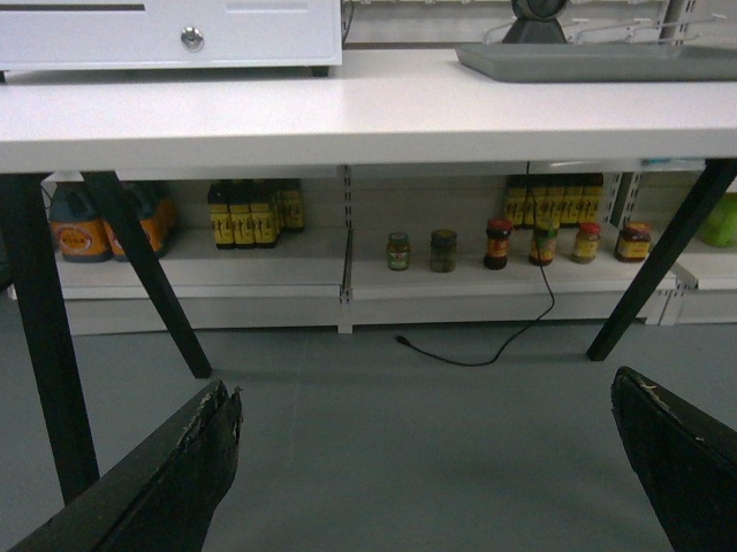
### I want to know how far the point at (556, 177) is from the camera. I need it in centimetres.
Approx. 145.4 centimetres

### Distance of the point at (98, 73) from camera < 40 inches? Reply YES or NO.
YES

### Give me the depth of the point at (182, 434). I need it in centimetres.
Approx. 8.0 centimetres

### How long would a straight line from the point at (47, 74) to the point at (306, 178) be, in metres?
Approx. 0.988 metres

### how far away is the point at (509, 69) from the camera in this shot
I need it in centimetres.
Approx. 47.7 centimetres

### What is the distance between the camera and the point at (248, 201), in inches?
Approx. 52.9 inches

